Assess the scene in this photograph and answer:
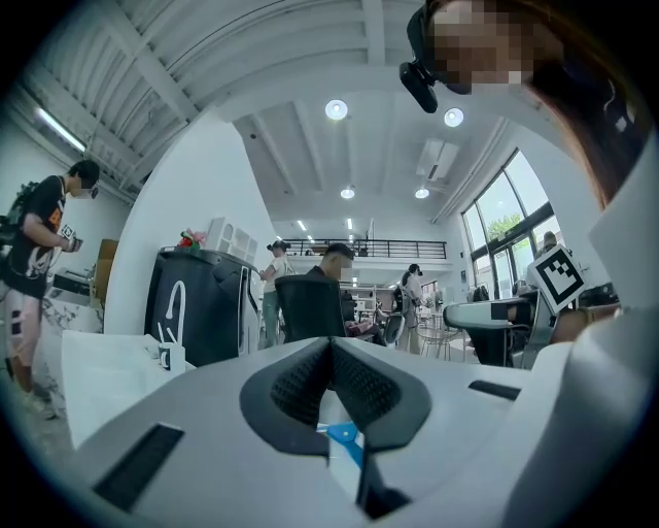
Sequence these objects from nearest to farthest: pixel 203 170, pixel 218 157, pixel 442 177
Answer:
pixel 203 170 < pixel 218 157 < pixel 442 177

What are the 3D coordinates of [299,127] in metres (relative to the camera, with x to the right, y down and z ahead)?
(-0.976, -4.469, 4.182)

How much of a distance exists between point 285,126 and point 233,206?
12.747ft

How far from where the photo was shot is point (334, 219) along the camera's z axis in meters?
7.099

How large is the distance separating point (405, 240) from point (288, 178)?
5766 mm

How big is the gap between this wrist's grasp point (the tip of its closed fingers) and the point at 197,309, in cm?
95.1

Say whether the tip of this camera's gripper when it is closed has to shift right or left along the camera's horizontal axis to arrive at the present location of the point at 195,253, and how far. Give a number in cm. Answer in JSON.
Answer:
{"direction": "left", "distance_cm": 75.0}

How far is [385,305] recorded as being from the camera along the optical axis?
6.462 meters

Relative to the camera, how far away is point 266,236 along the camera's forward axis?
362.4cm

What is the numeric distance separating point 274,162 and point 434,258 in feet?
25.606

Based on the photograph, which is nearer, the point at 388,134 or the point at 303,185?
the point at 388,134

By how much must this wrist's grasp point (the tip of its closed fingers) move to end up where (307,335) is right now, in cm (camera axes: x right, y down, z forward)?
(-13.8, 39.7, 79.0)

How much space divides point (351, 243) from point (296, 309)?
21.709 feet

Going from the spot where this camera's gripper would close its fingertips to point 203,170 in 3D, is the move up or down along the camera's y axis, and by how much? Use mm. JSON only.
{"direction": "up", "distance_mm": 1388}

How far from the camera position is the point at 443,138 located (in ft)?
11.824

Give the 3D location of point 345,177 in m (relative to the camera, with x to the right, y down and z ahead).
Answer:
(0.714, -3.580, 6.140)

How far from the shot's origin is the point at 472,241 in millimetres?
4809

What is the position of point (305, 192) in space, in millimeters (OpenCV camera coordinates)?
(-1129, -3385, 7149)

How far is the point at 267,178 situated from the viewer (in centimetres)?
621.1

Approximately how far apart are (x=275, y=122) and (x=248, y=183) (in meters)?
3.135

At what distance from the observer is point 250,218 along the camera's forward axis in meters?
3.000

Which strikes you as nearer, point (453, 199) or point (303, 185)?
point (453, 199)

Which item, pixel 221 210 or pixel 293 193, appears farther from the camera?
pixel 293 193

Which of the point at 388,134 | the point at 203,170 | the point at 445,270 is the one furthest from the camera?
the point at 445,270

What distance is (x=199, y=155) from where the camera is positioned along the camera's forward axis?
1559 mm

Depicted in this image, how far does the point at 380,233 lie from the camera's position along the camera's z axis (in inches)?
269.10

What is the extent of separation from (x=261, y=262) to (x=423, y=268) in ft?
20.478
